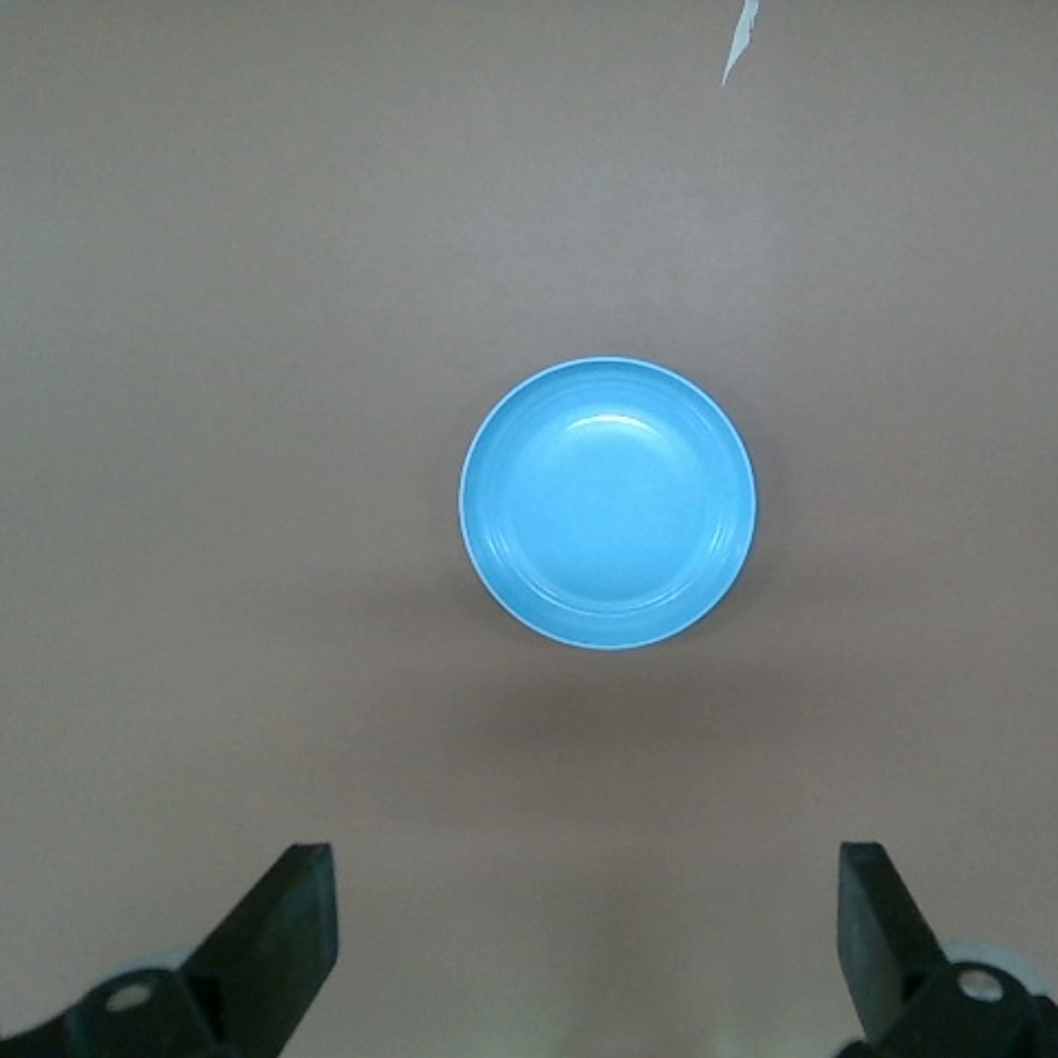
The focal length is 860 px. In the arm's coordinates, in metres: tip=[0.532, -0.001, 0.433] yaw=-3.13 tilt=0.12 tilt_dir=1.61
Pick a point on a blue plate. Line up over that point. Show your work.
Blue plate: at (605, 479)
Spot straight below the gripper: (626, 499)
Error right in the picture ≈ -0.014 m
Error up in the picture ≈ 0.014 m
Picture right, in the arm's axes = (cos(yaw), sin(yaw)) = (cos(-3.13), sin(-3.13)) = (-1.000, -0.012)
Picture up, in the arm's axes = (-sin(yaw), cos(yaw)) = (0.012, -1.000)
Move = error right · picture right + error up · picture up = -0.014 · (-1.000, -0.012) + 0.014 · (0.012, -1.000) = (0.014, -0.014) m
Goal = tip + move = (0.532, -0.001) + (0.014, -0.014) = (0.546, -0.015) m
Length of the move = √(0.014² + (-0.014)²) = 0.01980 m
Lined up before moving (within 0.02 m)? 0.01980 < 0.02, so yes
